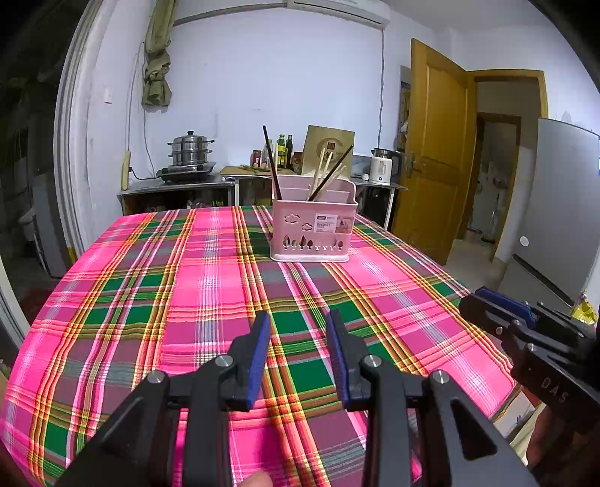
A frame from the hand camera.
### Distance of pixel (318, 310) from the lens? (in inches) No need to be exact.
Estimated at 12 inches.

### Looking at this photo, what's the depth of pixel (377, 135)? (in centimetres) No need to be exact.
Roughly 164 centimetres.

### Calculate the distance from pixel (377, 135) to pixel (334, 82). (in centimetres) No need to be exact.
They're about 56 centimetres apart.

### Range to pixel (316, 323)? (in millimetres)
Somewhere near 273 millimetres.

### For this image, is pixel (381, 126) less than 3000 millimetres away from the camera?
Yes.

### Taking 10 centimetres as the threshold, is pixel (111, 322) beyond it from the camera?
Yes.

